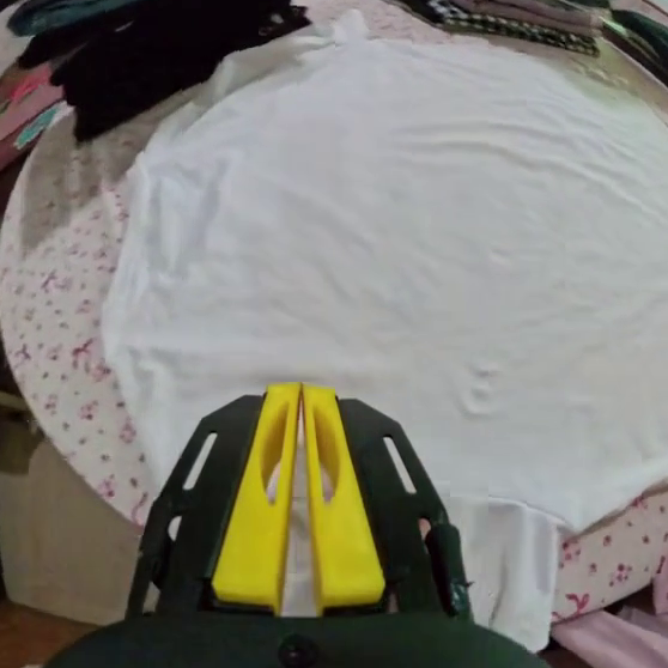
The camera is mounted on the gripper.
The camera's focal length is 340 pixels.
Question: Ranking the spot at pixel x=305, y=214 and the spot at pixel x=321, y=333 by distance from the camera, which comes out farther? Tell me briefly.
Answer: The spot at pixel x=305, y=214.

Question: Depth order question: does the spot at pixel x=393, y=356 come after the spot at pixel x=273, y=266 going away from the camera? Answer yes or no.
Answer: No.

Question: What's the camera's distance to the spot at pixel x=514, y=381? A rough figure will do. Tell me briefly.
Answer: Close to 20 centimetres.

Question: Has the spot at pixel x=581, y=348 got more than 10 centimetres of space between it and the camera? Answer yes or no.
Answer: Yes.

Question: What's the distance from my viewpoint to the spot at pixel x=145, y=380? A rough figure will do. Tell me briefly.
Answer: It's about 22 centimetres away.

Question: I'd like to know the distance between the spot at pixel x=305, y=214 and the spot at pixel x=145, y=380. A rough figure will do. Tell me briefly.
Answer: roughly 17 centimetres

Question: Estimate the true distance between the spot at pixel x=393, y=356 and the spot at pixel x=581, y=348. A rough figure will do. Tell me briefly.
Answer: roughly 13 centimetres

